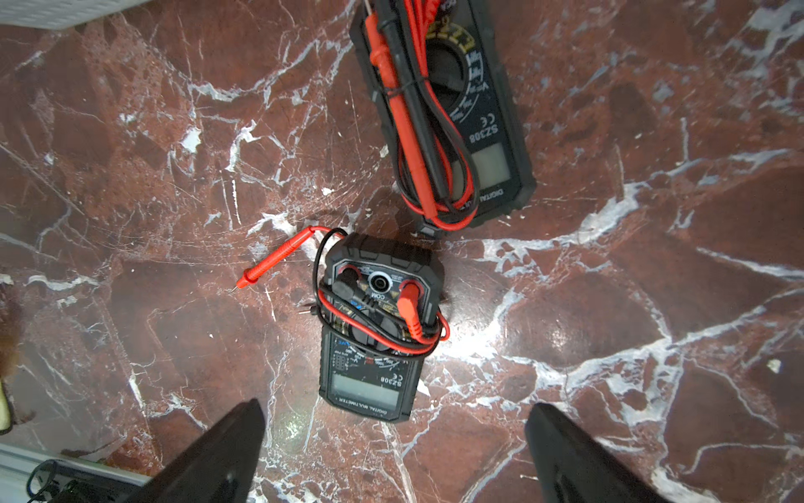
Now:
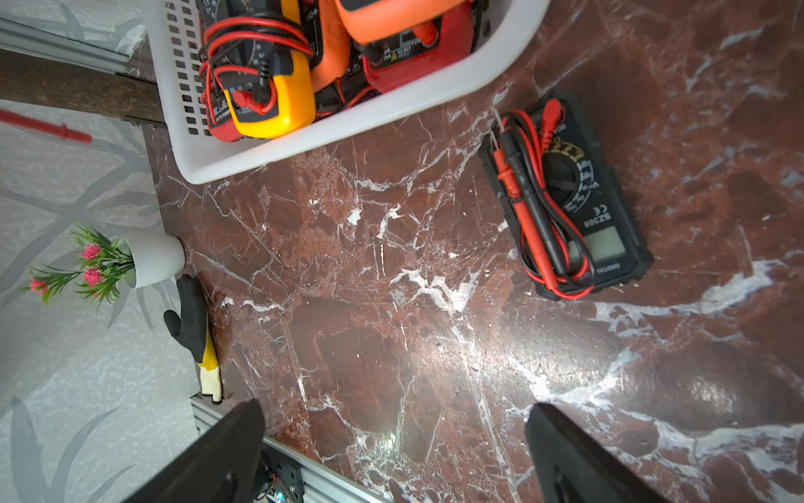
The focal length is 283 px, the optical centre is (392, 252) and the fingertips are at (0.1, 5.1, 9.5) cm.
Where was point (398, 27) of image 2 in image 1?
out of view
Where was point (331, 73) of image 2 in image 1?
out of view
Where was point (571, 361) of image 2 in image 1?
[458, 309]
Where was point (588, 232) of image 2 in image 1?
[474, 148]
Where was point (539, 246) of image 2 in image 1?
[417, 160]
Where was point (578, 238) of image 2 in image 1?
[462, 151]
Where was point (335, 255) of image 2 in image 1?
[167, 198]
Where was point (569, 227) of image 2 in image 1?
[452, 135]
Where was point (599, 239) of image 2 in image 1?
[485, 159]
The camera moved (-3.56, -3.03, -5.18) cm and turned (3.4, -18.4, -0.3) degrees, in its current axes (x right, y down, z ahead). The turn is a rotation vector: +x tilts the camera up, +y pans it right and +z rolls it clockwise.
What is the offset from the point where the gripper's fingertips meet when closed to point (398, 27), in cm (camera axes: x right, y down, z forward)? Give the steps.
In image 1: out of view, so can't triangulate
Depth by eye ≈ 13.9 cm
Right of the camera ≈ 0.3 cm
Down from the camera ≈ -10.3 cm
From the fingertips = (right, down, depth) - fingertips = (0.3, -10.3, 13.9) - (0.1, 5.1, 9.5) = (0.2, -15.4, 4.4) cm
Would closing now pinch that exact spot? no
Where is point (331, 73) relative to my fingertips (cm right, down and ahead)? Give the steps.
In image 1: out of view, so can't triangulate
Depth by eye ≈ 20.7 cm
Right of the camera ≈ -4.5 cm
Down from the camera ≈ -12.3 cm
From the fingertips = (right, down, depth) - fingertips = (-4.5, -12.3, 20.7) - (0.1, 5.1, 9.5) = (-4.6, -17.4, 11.2) cm
Would closing now pinch that exact spot? no
